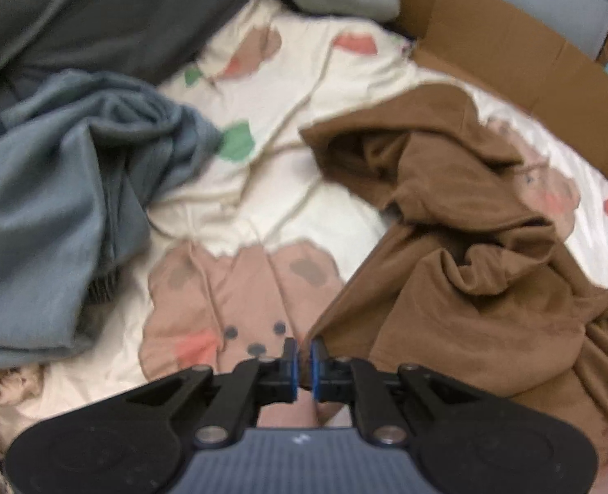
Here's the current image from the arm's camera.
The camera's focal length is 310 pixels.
**Question:** What's the camera's distance to the surface at (495, 473), in m?
**Answer:** 0.037

**Question:** Depth of the surface at (407, 450) from the viewer, in m?
**Answer:** 0.050

**Question:** What is the Euclidean distance between the surface at (223, 62) and the surface at (419, 114), in m?
**Answer:** 0.326

**Question:** Please give distance of the surface at (402, 82) from the surface at (495, 473). [m]
**Answer:** 0.498

**Question:** The surface at (209, 152) vs the surface at (223, 62), which is nearer the lens?
**Answer:** surface at (209, 152)

